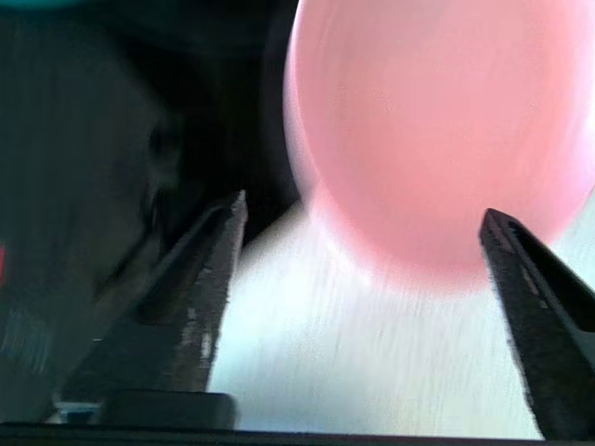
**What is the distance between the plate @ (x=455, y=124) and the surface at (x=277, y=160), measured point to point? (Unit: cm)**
About 9.8 cm.

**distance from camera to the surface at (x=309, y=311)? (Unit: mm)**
It's roughly 226 mm from the lens.

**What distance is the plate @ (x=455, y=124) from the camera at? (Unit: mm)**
The camera is 214 mm from the plate @ (x=455, y=124).

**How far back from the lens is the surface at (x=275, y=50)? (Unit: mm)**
200 mm from the camera.

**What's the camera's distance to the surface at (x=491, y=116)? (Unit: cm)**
21.8 cm.

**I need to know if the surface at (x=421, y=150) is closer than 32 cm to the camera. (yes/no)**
Yes

